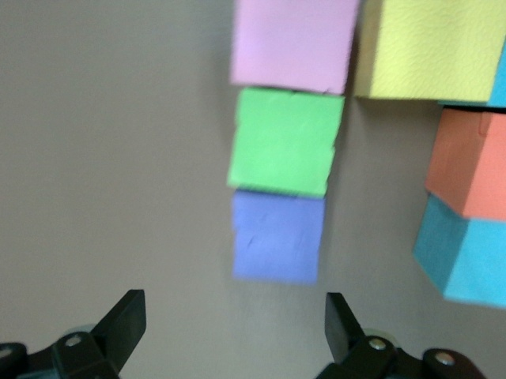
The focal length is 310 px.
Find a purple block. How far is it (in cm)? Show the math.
Pixel: (279, 235)
Edges: (234, 233), (320, 242)
Size in the image = sqrt((320 - 234)^2 + (242 - 233)^2) = 86 px
Physical size: about 5.5 cm
Depth = focal length * physical size / size in the image = 310 * 5.5 / 86 = 19.8 cm
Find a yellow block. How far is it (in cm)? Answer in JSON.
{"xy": [431, 47], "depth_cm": 15.4}
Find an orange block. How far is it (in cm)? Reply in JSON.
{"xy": [473, 162], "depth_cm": 17.4}
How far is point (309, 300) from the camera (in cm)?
27.8
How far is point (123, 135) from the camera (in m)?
0.25
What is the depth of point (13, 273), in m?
0.32
